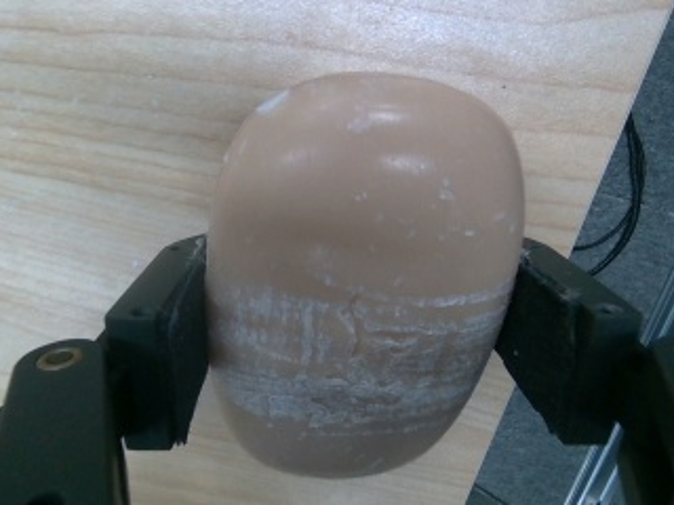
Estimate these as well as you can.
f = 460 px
Is pixel (361, 270) more distant from the camera than 16 cm?
1) Yes
2) No
2) No

Camera-to-rounded tan soap bar at (365, 261) range?
1) 15.1 cm
2) 32.4 cm
3) 3.3 cm
4) 7.0 cm
4) 7.0 cm

Guess how far pixel (483, 280) is from the lens.
1) 76.8 cm
2) 16.5 cm
3) 7.6 cm
4) 35.6 cm
3) 7.6 cm

